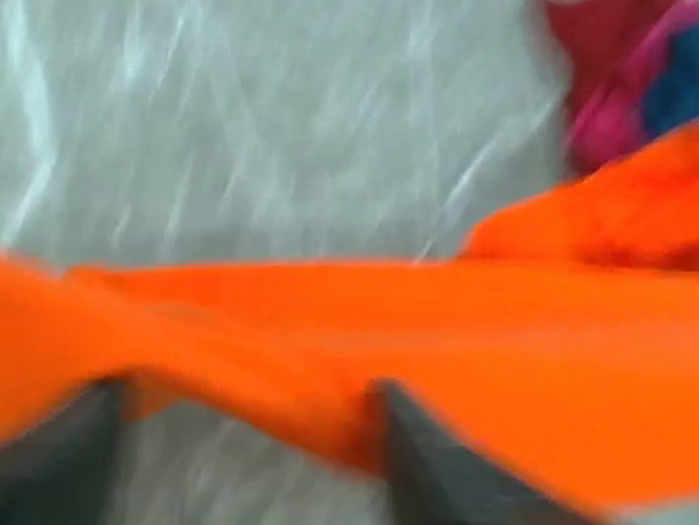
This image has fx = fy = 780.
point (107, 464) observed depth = 13.4 centimetres
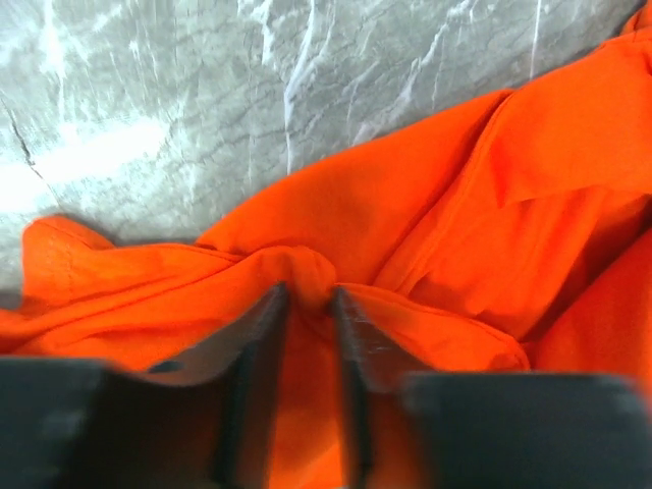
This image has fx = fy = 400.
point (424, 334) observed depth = 16.0 centimetres
